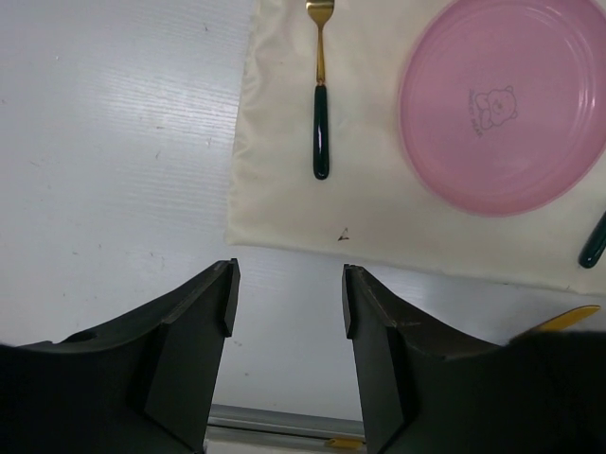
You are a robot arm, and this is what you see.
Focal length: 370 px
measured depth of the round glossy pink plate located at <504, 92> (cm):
33.8
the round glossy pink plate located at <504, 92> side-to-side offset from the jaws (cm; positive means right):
+18.8
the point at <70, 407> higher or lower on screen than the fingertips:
lower
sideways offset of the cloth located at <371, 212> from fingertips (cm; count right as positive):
+7.1
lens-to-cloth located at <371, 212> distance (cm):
36.2
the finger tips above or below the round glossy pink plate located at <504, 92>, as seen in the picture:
below
